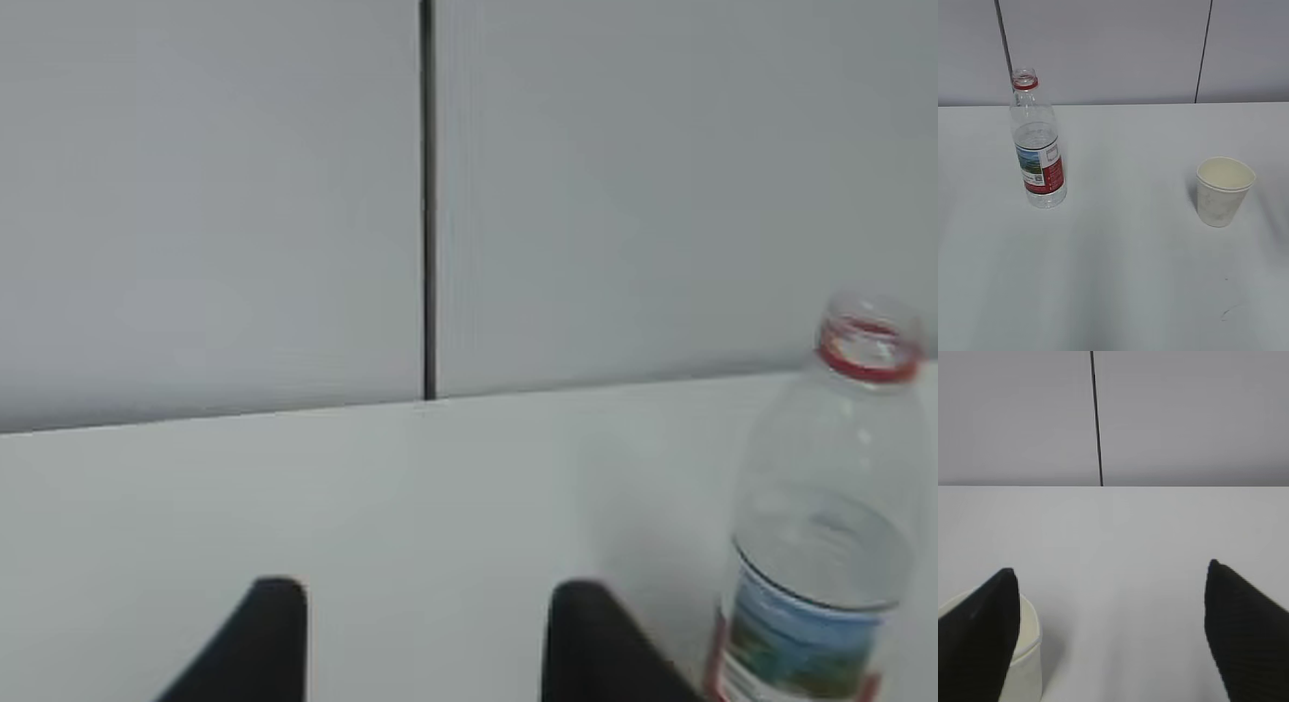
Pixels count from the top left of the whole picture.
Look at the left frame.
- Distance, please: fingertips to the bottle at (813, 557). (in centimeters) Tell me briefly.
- The bottle at (813, 557) lies roughly 27.8 cm from the fingertips.
